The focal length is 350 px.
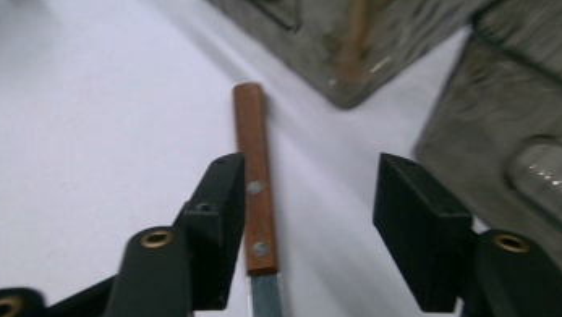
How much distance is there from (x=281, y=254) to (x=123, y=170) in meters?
0.09

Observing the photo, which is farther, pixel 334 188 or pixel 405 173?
pixel 334 188

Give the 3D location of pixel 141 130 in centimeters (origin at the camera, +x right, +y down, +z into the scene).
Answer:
(-7.6, -1.5, 19.0)

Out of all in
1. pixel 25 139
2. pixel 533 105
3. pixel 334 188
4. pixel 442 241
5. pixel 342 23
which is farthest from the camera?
pixel 25 139

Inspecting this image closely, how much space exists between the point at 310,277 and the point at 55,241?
118mm

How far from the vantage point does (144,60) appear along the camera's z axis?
217 mm

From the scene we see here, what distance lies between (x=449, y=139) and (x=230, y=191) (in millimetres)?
96

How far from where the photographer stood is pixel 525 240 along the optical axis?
6.7 centimetres

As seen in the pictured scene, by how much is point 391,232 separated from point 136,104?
0.16 metres

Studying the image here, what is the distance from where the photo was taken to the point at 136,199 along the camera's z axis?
16.9 cm

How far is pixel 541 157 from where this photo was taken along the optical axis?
107 mm

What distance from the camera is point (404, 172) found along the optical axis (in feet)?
0.28

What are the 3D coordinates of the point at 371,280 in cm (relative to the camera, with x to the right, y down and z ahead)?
(3.6, 4.9, 14.1)

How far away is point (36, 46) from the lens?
23.5cm

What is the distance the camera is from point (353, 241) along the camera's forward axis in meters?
0.15

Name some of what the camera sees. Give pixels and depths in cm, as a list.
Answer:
- knife [255,181]: 15.6 cm

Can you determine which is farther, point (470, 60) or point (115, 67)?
point (115, 67)

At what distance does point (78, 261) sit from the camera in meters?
0.16
